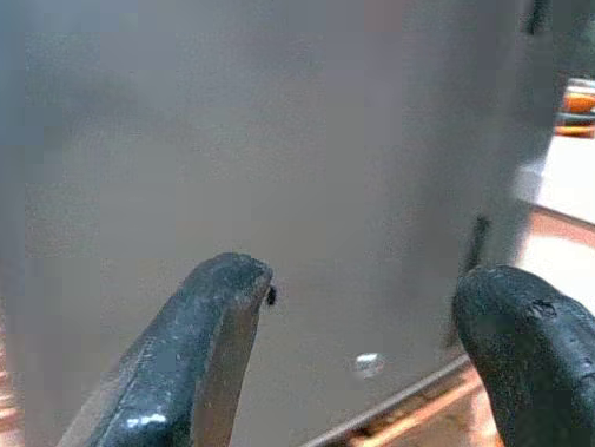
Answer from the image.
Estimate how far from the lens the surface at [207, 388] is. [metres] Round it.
0.06 metres.
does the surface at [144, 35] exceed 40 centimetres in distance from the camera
No.
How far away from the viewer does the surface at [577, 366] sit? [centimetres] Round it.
6 centimetres.
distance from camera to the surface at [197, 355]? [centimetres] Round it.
6 centimetres.
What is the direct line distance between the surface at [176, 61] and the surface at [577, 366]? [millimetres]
176 millimetres.
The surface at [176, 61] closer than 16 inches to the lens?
Yes.
